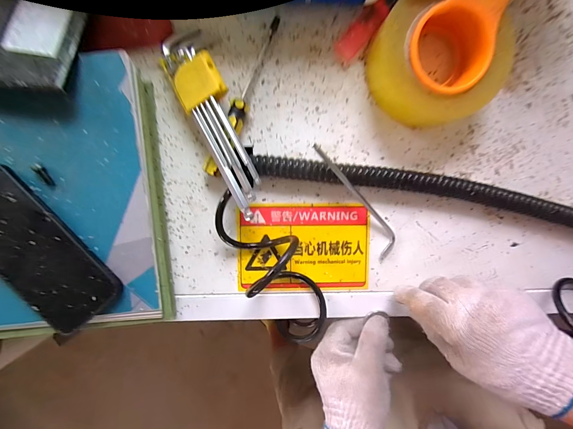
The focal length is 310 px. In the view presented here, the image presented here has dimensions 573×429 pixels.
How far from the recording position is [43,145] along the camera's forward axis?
11.49 inches

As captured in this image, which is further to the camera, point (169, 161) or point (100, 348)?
point (100, 348)

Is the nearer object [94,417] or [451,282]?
[451,282]

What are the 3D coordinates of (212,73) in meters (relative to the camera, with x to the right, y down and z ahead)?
(-0.073, -0.139, 0.303)

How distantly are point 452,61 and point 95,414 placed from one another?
1.679 meters

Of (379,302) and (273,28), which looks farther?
(379,302)

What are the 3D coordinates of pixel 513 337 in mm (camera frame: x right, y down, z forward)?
(192, 104, 260)

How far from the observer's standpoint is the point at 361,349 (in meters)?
0.339

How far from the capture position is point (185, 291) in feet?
1.148

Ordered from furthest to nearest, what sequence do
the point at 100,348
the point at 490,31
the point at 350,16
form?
the point at 100,348
the point at 350,16
the point at 490,31

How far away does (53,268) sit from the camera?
11.50 inches

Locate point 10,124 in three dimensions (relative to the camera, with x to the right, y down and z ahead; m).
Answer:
(-0.258, -0.084, 0.288)

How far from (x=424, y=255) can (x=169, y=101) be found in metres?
0.334

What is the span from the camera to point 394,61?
29.5cm

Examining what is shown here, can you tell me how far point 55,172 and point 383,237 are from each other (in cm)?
34.4

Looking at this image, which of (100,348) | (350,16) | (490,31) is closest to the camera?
(490,31)

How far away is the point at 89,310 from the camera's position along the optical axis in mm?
298

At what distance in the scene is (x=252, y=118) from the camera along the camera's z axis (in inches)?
13.20

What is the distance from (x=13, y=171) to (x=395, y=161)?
38.4 centimetres

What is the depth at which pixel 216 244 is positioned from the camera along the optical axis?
0.347m

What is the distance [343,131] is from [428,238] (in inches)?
6.18

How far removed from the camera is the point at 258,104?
0.334 m

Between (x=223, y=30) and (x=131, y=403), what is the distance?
1580 millimetres
